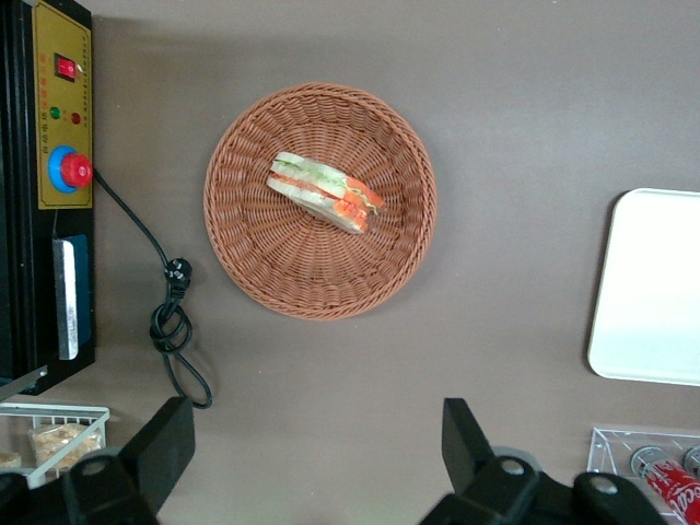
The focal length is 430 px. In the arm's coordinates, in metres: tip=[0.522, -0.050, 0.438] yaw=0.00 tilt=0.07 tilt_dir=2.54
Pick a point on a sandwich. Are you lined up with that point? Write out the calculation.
Sandwich: pixel (331, 196)
Where the gripper would land: (359, 266)
Offset right in the picture: about -0.025 m
Offset up in the picture: about 0.092 m
Picture right, in the arm's axes = (cos(yaw), sin(yaw)) = (cos(0.00), sin(0.00)) = (1.000, 0.000)
Picture up, in the arm's axes = (-sin(yaw), cos(yaw)) = (0.000, 1.000)
Move = offset right * picture right + offset up * picture up = -0.025 * (1.000, 0.000) + 0.092 * (0.000, 1.000) = (-0.025, 0.092) m
Goal = tip + move = (0.522, -0.050) + (-0.025, 0.092) = (0.497, 0.042) m
Distance to move = sqrt((-0.025)^2 + 0.092^2) = 0.095 m
Lined up (within 0.02 m)? 0.095 >= 0.02, so no
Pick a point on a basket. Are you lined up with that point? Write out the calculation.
Basket: pixel (302, 267)
Where the gripper would land: (359, 266)
Offset right in the picture: about -0.079 m
Offset up in the picture: about 0.000 m
Picture right, in the arm's axes = (cos(yaw), sin(yaw)) = (cos(0.00), sin(0.00)) = (1.000, 0.000)
Picture up, in the arm's axes = (-sin(yaw), cos(yaw)) = (0.000, 1.000)
Move = offset right * picture right + offset up * picture up = -0.079 * (1.000, 0.000) + 0.000 * (0.000, 1.000) = (-0.079, 0.000) m
Goal = tip + move = (0.522, -0.050) + (-0.079, 0.000) = (0.443, -0.050) m
Distance to move = sqrt((-0.079)^2 + 0.000^2) = 0.079 m
Lined up (within 0.02 m)? 0.079 >= 0.02, so no
